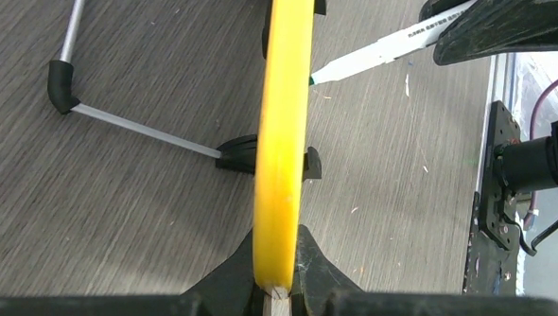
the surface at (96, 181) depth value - 21.3 cm
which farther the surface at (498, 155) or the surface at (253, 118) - the surface at (498, 155)
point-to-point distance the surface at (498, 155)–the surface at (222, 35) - 39.3 cm
